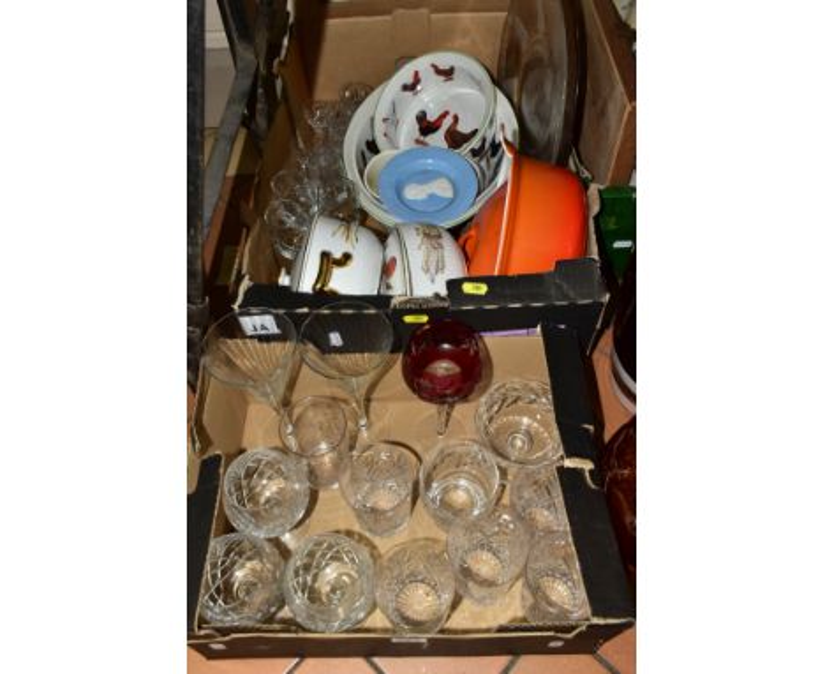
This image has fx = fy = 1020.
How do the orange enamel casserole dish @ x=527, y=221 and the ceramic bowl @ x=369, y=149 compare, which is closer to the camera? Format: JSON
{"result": "orange enamel casserole dish"}
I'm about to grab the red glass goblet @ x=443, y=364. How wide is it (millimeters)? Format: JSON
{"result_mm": 78}
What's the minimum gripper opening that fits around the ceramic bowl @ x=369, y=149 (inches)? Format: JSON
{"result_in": 8.2}
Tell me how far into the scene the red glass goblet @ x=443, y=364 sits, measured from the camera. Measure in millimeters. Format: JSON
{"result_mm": 1004}
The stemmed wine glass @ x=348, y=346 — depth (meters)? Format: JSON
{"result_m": 1.042}
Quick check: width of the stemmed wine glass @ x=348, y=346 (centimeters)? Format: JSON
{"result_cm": 9.4}
